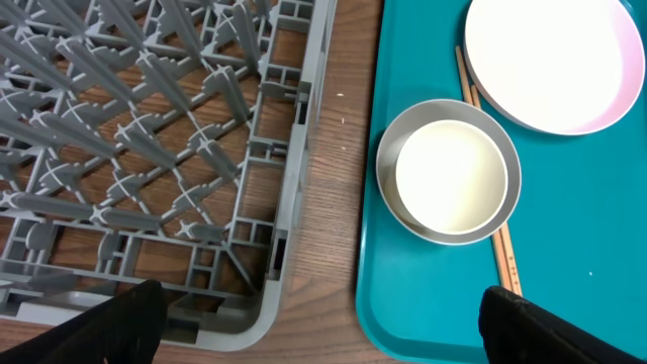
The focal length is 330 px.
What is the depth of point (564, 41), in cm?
34.0
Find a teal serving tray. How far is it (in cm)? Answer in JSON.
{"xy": [578, 221], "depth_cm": 31.4}
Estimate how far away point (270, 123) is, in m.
0.306
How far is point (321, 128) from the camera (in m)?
0.313
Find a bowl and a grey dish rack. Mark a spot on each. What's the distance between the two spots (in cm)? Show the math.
Bowl: at (443, 129), depth ≈ 22.3 cm
Grey dish rack: at (86, 31), depth ≈ 29.1 cm
Gap in the image plane ≈ 31.0 cm
Depth gap = 29.1 − 22.3 = 6.8 cm
Straight-line distance = √(gap in the image plane² + depth gap²) = √(31.0² + 6.8²) = 31.7 cm
